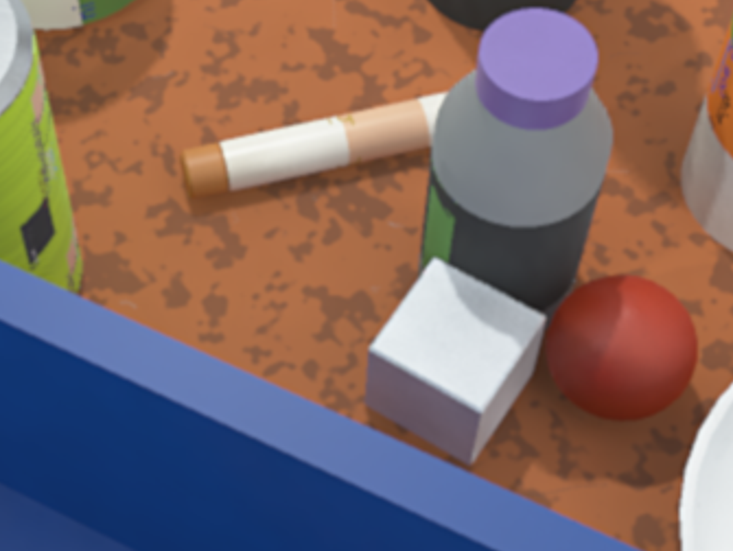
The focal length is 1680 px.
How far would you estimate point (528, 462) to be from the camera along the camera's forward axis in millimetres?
506

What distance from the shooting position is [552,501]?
0.500 m

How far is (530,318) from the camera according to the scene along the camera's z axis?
0.489m

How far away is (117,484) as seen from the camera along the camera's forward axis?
0.443 meters

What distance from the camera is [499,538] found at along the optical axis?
0.365 metres
